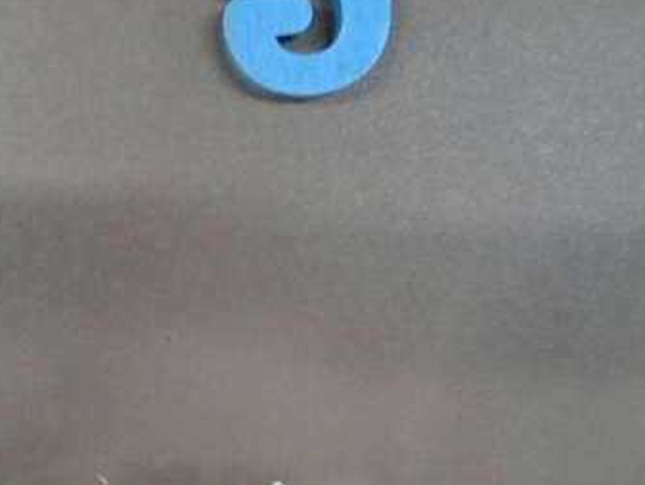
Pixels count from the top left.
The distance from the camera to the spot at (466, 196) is 6 in.
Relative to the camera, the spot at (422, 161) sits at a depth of 6 in.
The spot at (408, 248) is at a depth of 6 in.
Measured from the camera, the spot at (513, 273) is 6 in away.
